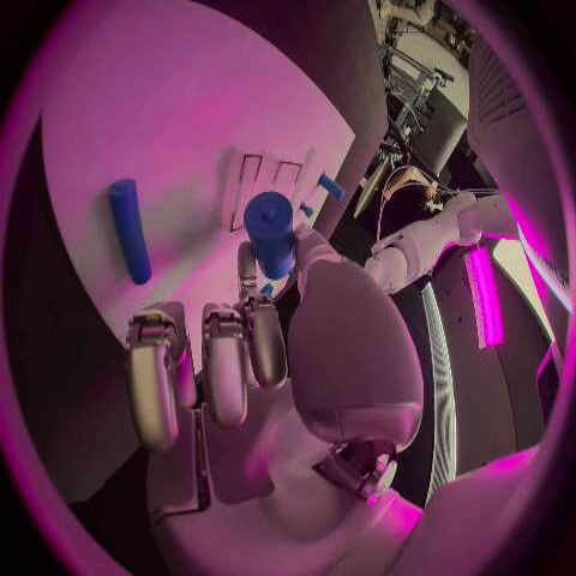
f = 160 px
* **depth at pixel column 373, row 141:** 14.5 inches
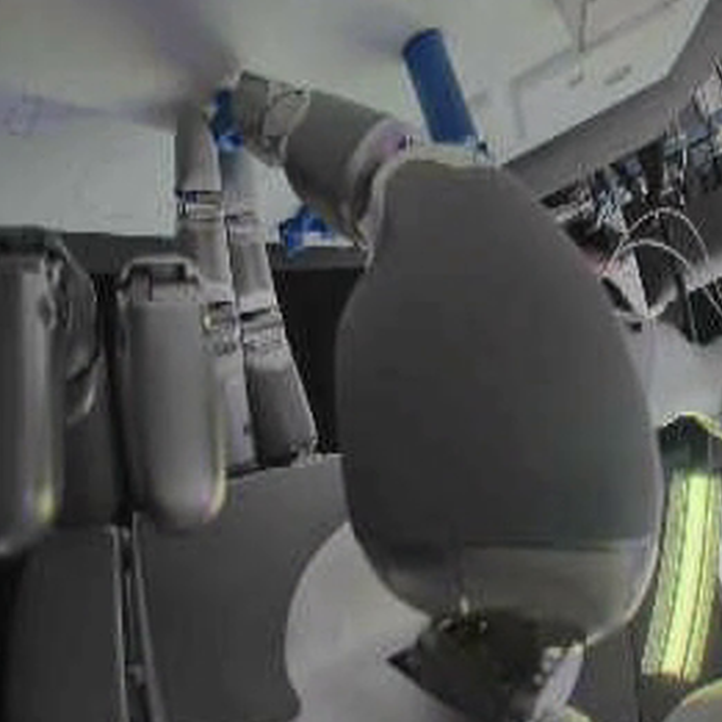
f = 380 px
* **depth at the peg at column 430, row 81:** 4.4 inches
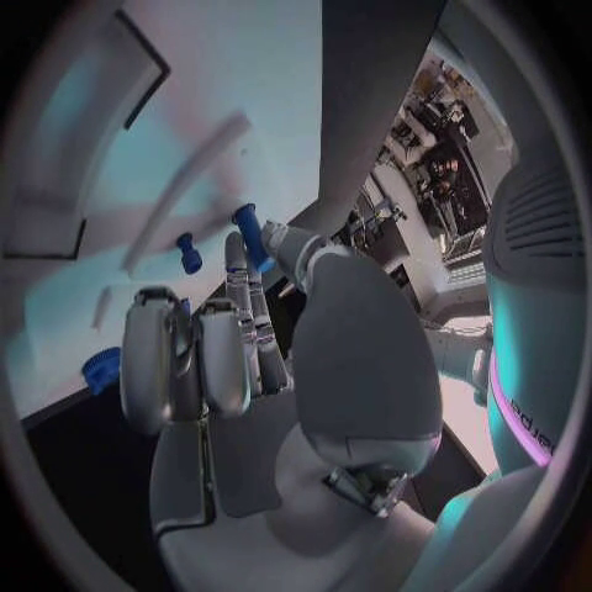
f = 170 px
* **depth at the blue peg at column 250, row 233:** 4.7 inches
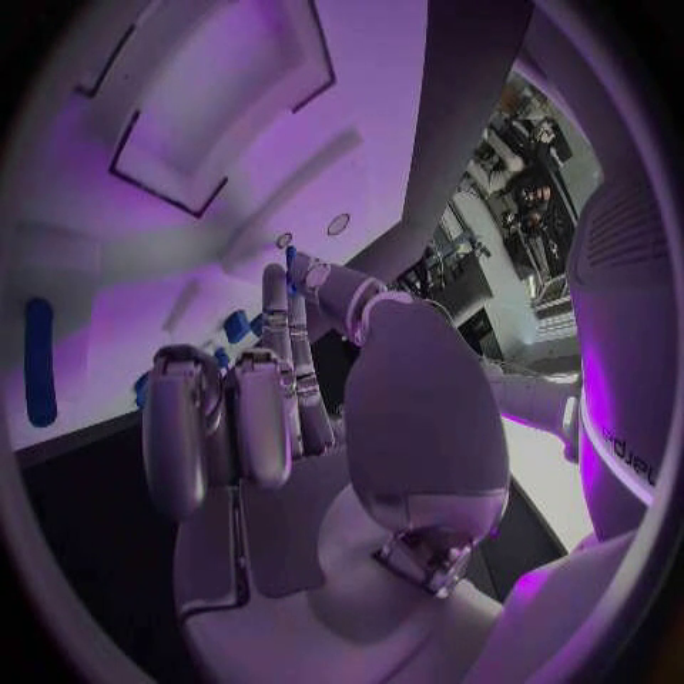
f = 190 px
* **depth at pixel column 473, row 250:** 46.8 inches
